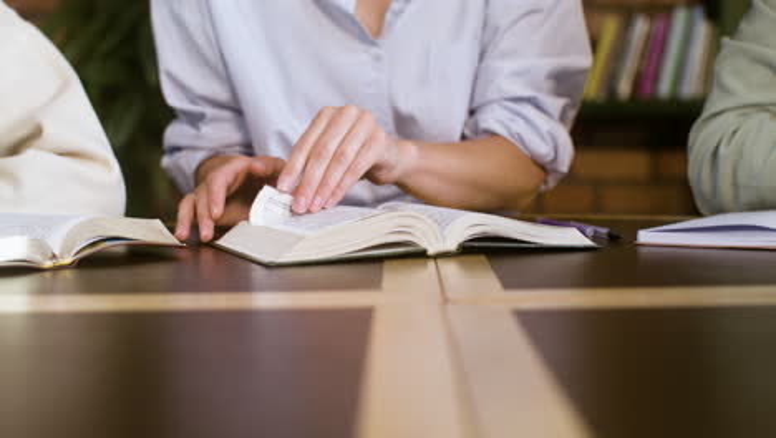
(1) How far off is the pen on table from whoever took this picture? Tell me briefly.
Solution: Roughly 1119 millimetres from the viewpoint.
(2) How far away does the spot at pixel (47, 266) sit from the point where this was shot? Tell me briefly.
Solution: About 933 millimetres from the camera.
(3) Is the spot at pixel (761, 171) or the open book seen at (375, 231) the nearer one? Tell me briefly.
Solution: The open book seen at (375, 231), it seems.
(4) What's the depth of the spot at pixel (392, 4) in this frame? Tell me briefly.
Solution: The spot at pixel (392, 4) sits about 1424 millimetres away.
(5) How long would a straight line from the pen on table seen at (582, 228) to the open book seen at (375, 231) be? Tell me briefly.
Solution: Straight line: 244 millimetres.
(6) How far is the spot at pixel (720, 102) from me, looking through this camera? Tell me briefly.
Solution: The camera is 1283 millimetres from the spot at pixel (720, 102).
